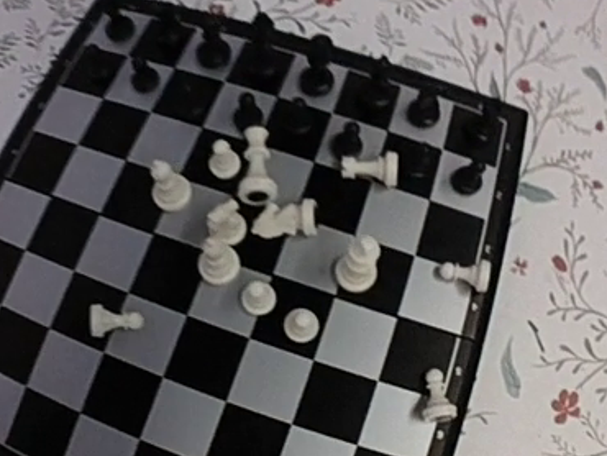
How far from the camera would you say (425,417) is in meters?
0.239

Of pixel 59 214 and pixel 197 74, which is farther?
pixel 197 74

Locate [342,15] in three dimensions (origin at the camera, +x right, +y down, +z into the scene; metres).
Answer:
(0.025, -0.137, 0.344)

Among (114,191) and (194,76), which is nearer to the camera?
(114,191)

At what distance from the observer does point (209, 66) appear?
30.6 cm

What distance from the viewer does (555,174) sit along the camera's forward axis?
12.23 inches

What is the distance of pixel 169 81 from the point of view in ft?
0.994

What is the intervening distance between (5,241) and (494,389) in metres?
0.266

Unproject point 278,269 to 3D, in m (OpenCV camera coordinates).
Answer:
(-0.012, 0.020, 0.268)

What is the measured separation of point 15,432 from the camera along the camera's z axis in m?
0.235

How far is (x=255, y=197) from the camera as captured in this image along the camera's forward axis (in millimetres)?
274

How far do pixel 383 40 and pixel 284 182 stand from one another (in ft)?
0.412

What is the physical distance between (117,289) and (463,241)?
0.571 feet

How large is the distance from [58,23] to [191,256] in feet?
0.657

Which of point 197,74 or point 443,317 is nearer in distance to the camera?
point 443,317

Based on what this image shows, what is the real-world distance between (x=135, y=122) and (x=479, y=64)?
0.703 ft

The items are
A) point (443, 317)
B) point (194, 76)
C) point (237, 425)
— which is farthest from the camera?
point (194, 76)

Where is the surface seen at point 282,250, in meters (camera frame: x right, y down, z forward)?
(-0.010, 0.011, 0.272)

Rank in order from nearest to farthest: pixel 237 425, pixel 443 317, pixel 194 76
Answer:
1. pixel 237 425
2. pixel 443 317
3. pixel 194 76

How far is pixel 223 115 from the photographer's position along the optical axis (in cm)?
29.6

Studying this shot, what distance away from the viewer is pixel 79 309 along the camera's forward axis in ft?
0.845

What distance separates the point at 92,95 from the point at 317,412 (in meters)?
0.210

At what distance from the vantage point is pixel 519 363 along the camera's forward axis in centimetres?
27.2
